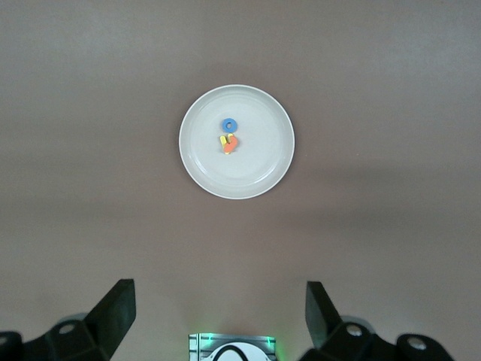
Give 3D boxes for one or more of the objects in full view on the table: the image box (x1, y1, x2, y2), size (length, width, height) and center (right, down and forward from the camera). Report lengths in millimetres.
- white plate: [179, 85, 295, 199]; [194, 194, 18]; [-7, -64, 513] mm

